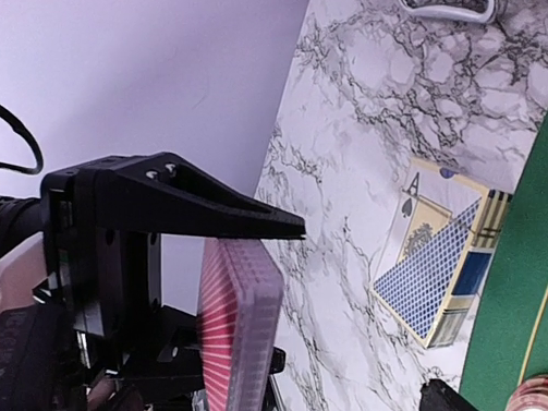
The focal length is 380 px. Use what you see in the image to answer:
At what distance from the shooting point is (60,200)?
126mm

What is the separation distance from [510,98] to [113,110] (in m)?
0.490

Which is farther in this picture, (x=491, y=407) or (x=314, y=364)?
(x=314, y=364)

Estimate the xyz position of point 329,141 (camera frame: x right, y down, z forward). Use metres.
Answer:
(0.054, -0.062, 0.357)

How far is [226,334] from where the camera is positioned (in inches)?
4.29

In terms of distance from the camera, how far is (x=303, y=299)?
1.206ft

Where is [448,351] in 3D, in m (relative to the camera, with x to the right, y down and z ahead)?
(0.098, 0.082, 0.185)

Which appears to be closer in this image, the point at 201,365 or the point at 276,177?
the point at 201,365

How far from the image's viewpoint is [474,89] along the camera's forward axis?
0.620 ft

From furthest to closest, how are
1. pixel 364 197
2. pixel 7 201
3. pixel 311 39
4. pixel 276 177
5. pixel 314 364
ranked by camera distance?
1. pixel 276 177
2. pixel 311 39
3. pixel 314 364
4. pixel 364 197
5. pixel 7 201

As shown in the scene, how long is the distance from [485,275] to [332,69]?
0.871 feet

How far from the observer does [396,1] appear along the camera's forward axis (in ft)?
0.874

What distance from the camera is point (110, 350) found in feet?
0.506

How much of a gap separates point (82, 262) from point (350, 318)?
218 mm

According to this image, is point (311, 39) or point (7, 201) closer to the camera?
point (7, 201)

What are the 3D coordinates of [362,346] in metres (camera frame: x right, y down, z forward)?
(0.067, 0.106, 0.265)

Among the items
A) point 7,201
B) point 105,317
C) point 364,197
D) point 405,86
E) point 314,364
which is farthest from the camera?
point 314,364

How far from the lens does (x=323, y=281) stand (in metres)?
0.336

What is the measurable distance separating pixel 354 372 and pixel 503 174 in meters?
0.185

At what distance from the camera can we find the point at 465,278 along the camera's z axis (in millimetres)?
167

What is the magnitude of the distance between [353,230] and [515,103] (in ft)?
0.551

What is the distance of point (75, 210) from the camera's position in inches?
4.89

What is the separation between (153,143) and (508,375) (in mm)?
519
